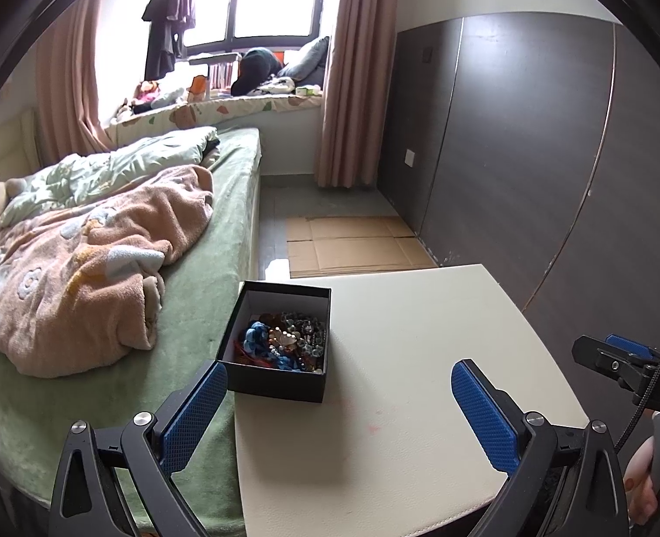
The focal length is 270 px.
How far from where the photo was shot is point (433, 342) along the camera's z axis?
326mm

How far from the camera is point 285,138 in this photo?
1595mm

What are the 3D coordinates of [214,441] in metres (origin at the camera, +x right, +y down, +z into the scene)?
(-0.115, 0.167, 0.206)

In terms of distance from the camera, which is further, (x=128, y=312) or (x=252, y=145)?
(x=252, y=145)

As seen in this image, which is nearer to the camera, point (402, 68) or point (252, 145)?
point (252, 145)

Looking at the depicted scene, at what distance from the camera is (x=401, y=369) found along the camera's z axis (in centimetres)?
29.4

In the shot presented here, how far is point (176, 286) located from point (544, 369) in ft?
1.88

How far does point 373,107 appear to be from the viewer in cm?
144.8

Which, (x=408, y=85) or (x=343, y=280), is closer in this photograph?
(x=343, y=280)

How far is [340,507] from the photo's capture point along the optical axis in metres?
0.17

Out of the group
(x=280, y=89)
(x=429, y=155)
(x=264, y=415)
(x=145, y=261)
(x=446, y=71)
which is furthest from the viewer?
(x=280, y=89)

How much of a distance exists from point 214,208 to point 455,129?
0.99 m

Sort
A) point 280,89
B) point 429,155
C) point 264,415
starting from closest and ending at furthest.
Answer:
1. point 264,415
2. point 429,155
3. point 280,89

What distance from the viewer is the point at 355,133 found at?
1.51 metres

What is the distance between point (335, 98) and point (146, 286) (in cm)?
149.2

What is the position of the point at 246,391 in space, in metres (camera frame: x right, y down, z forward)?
(-0.087, 0.125, 0.247)

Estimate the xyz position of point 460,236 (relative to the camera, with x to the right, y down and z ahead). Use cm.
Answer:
(54.4, -13.9, 102.3)

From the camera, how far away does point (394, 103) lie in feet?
4.74

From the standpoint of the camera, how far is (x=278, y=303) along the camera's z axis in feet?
1.06

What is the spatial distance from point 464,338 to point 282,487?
0.963 ft

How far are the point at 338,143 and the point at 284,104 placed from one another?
1.426ft

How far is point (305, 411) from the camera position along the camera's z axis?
0.806 feet

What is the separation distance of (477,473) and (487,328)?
0.22 m
